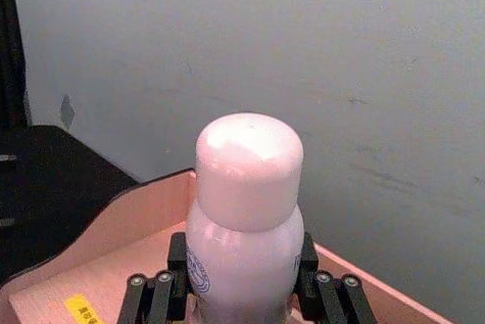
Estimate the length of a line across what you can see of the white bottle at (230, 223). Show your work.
Real size ~ 3.8 cm
Edge pixels: (187, 223), (302, 223)
Size in the image = 302 - 187 = 115 px
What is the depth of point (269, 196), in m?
0.114
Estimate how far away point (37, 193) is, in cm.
61.2
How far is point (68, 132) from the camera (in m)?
0.858
